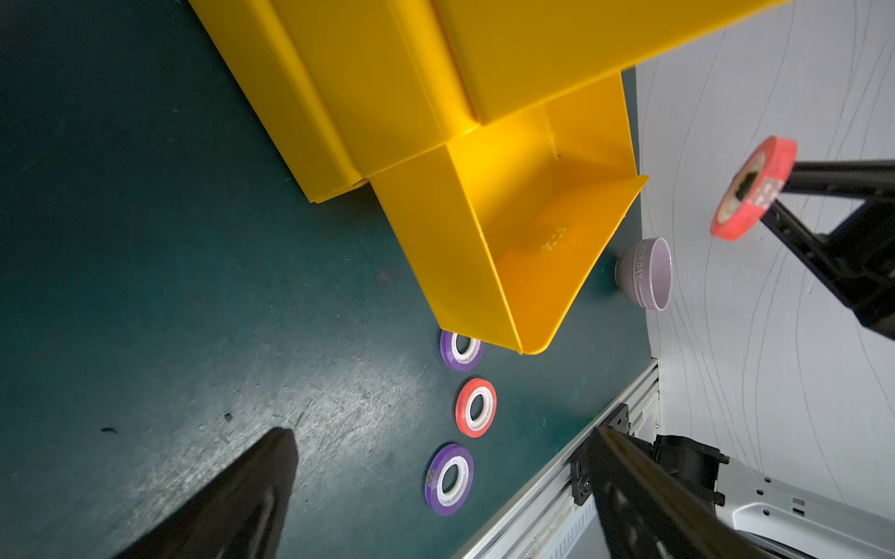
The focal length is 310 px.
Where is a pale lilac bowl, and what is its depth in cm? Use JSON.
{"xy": [649, 273], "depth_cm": 48.3}
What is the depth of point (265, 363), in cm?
19.0
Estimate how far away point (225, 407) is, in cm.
17.7
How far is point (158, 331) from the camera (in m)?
0.158
